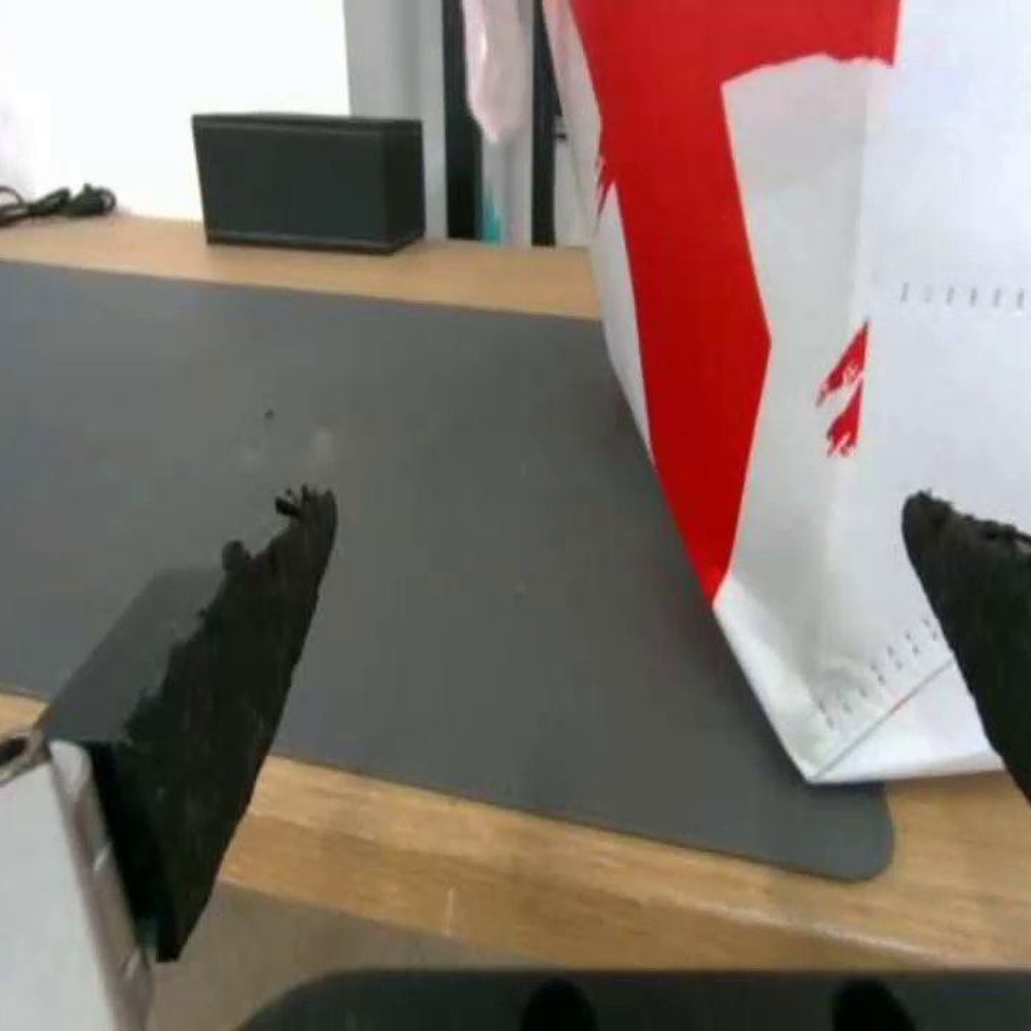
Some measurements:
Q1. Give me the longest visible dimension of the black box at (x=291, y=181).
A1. 228 mm

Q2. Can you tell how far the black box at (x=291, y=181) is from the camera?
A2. 706 mm

